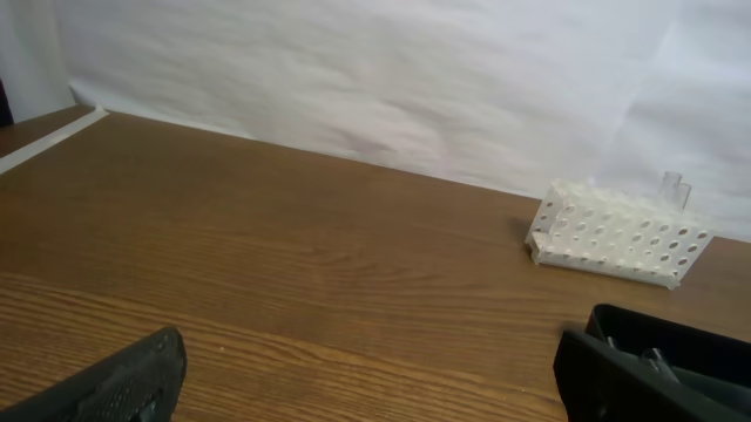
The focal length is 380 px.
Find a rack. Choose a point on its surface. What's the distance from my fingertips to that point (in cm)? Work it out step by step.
Where the fingertips would meet: at (368, 352), depth ~ 9.6 cm
Rack: at (618, 232), depth ~ 43.8 cm
Ahead = object depth - fingertip depth = 43.8 - 9.6 = 34.2 cm
Right of the fingertips ~ 29.2 cm
Down from the fingertips ~ -1.2 cm
Distance = sqrt(ahead**2 + right**2 + down**2) = sqrt(34.2**2 + 29.2**2 + (-1.2)**2) = 45.0 cm
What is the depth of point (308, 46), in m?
0.56
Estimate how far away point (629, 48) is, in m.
0.51
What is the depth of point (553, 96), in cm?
55.4
